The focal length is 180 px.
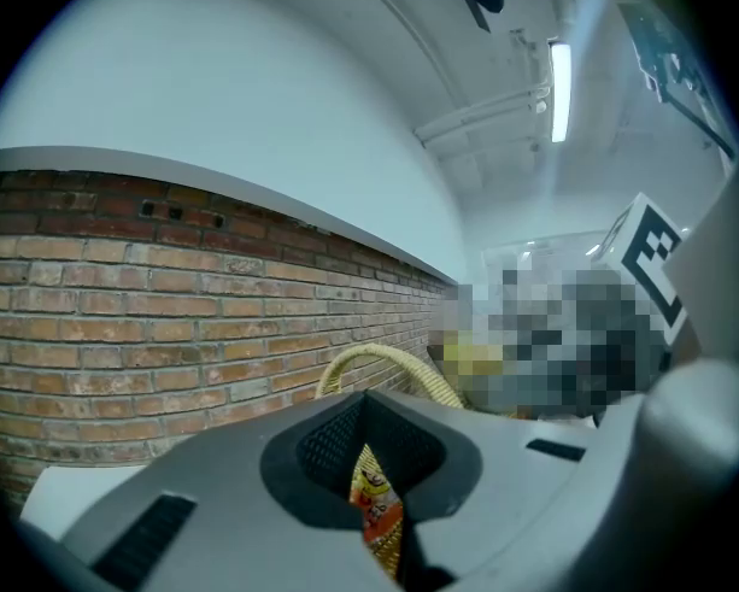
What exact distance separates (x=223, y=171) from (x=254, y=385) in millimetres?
548

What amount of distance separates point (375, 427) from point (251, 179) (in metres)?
0.52

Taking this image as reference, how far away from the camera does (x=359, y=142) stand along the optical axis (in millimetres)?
702

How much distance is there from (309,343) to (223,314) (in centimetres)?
28.8

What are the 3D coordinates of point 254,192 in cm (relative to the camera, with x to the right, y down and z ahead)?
(-28.8, -26.8, 38.2)

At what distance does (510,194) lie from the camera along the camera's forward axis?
2.41 metres

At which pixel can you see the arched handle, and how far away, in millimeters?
[388,356], 131 millimeters

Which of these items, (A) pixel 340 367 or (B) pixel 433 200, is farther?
(B) pixel 433 200

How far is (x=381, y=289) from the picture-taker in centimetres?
96.8

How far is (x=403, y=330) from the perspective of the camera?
111.9cm

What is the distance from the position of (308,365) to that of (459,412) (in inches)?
23.48

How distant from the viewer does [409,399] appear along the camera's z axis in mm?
90

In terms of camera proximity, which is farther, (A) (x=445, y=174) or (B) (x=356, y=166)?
(A) (x=445, y=174)

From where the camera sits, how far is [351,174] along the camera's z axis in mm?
635

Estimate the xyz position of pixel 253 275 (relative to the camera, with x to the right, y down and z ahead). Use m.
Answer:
(-0.331, -0.061, 0.468)

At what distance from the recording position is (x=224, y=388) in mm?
363

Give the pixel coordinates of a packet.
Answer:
(379, 510)

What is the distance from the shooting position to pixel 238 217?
434 millimetres

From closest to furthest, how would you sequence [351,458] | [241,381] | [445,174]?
[351,458] < [241,381] < [445,174]
